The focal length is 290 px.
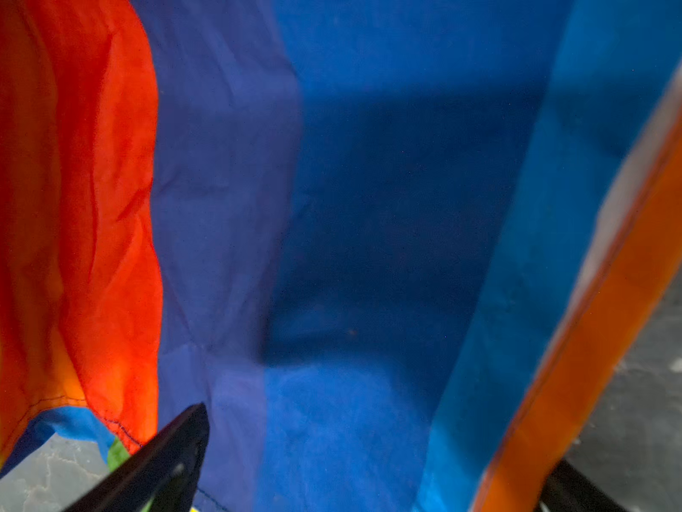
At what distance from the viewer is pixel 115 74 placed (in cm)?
12.6

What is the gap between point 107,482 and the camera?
65 millimetres

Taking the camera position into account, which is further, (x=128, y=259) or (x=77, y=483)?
(x=77, y=483)

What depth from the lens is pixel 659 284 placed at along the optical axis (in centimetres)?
7.1

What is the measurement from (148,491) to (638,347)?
12.9cm

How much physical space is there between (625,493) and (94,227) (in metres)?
0.240

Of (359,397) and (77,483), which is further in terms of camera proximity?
(77,483)

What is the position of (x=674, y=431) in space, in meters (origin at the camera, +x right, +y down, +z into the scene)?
(0.091, 0.045, 0.076)

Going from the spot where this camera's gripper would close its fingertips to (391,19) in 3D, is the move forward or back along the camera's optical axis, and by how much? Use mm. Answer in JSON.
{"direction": "back", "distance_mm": 23}

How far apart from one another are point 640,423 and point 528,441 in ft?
0.101

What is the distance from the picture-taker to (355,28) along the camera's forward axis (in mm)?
75

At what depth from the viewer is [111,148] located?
0.449 ft

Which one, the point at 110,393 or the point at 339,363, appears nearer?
the point at 339,363

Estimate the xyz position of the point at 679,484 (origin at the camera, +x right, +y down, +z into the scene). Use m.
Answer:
(0.094, 0.059, 0.077)

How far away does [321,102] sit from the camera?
0.084 metres

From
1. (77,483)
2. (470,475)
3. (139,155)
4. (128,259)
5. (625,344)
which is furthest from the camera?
(77,483)

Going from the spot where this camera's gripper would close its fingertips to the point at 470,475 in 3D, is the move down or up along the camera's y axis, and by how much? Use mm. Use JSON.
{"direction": "down", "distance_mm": 21}

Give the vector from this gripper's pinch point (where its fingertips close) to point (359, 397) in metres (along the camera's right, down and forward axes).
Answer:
(0.005, 0.002, 0.018)

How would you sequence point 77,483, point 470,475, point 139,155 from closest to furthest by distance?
point 470,475
point 139,155
point 77,483

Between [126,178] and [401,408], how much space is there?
153mm

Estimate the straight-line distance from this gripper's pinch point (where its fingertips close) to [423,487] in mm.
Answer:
45

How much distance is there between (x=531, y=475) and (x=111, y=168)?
7.84 inches

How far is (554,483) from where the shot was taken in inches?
2.77

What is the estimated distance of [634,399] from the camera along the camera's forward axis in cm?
7.9

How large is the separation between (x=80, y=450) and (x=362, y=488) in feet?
0.762

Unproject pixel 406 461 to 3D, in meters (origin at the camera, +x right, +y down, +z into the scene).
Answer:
(0.025, 0.073, 0.109)

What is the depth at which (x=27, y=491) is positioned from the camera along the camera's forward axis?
28.1 cm
